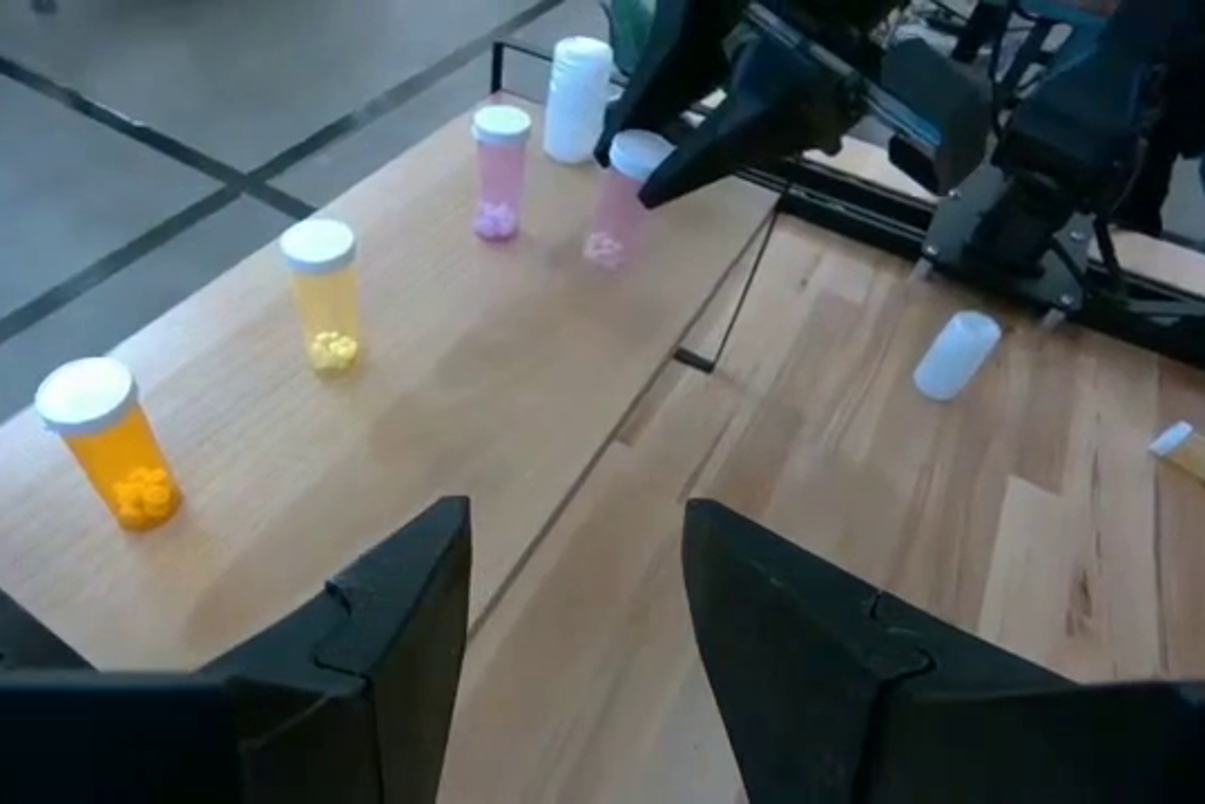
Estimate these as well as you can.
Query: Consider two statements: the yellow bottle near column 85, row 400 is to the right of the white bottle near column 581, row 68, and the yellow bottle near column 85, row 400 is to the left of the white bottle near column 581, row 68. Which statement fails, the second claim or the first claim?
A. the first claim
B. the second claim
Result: A. the first claim
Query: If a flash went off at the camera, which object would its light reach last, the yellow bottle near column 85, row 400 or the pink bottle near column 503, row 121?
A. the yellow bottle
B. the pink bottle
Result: B. the pink bottle
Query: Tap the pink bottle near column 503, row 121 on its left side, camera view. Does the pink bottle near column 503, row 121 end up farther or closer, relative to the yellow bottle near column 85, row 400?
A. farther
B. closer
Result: A. farther
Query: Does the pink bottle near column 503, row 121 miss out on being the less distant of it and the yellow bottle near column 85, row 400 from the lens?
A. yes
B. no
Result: A. yes
